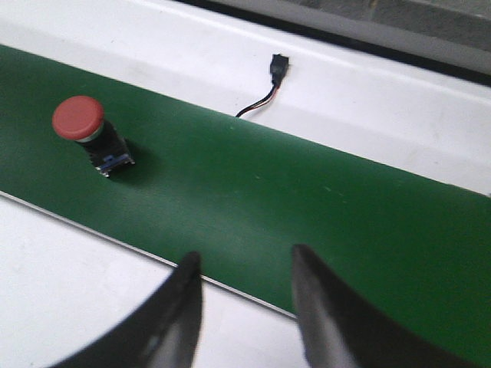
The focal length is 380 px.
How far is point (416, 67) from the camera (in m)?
0.449
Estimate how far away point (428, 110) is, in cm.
42.5
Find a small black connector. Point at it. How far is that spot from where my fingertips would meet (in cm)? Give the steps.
Where the fingertips would meet: at (252, 278), depth ≈ 11.7 cm
Small black connector: at (278, 67), depth ≈ 44.6 cm
Ahead = object depth - fingertip depth = 44.6 - 11.7 = 32.9 cm
Right of the fingertips ≈ 3.9 cm
Down from the fingertips ≈ -15.9 cm
Distance = √(ahead² + right² + down²) = √(32.9² + 3.9² + (-15.9)²) = 36.7 cm
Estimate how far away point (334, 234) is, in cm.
31.0
